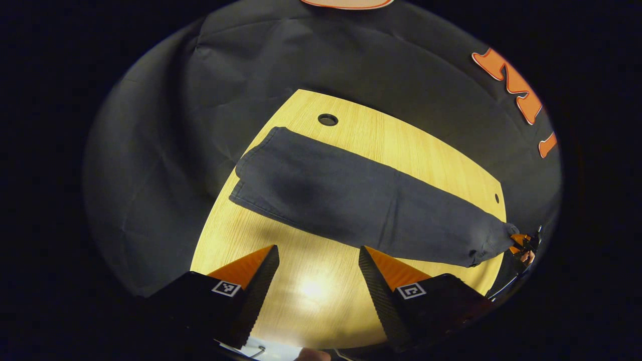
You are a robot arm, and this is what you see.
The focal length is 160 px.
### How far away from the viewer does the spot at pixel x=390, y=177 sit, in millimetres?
The depth is 321 millimetres.

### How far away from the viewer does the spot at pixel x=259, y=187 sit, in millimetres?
The depth is 261 millimetres.

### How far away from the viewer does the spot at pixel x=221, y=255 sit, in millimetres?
The depth is 207 millimetres.

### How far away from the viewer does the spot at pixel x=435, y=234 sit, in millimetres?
The depth is 276 millimetres.

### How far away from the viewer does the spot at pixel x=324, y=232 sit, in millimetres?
The depth is 254 millimetres.

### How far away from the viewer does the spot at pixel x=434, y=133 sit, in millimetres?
The depth is 429 millimetres.

